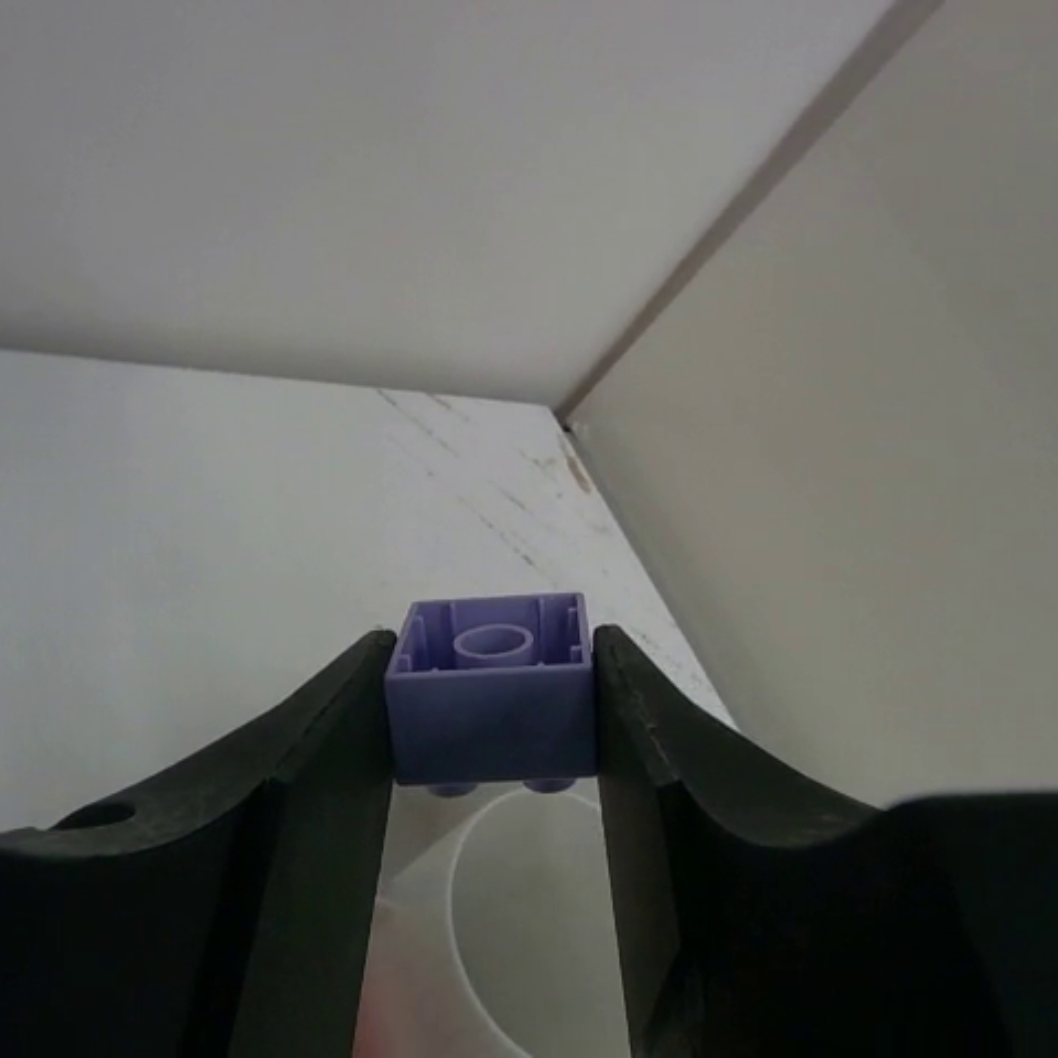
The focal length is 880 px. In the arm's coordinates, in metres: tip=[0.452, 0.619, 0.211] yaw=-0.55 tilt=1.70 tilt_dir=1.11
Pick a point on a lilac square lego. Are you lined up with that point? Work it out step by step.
Lilac square lego: at (490, 688)
Going straight down, the gripper lands at: (496, 647)
Gap right in the picture ~ -0.006 m
Gap up in the picture ~ -0.018 m
Picture right, in the arm's axes = (cos(yaw), sin(yaw)) = (cos(-0.55), sin(-0.55)) = (0.853, -0.523)
Picture up, in the arm's axes = (-sin(yaw), cos(yaw)) = (0.523, 0.853)
Move = gap right * picture right + gap up * picture up = -0.006 * (0.853, -0.523) + (-0.018) * (0.523, 0.853) = (-0.015, -0.012) m
New position = tip + move = (0.452, 0.619) + (-0.015, -0.012) = (0.437, 0.607) m
Distance to move = sqrt((-0.015)**2 + (-0.012)**2) = 0.019 m
Lined up (within 0.02 m)? 0.019 < 0.02, so yes
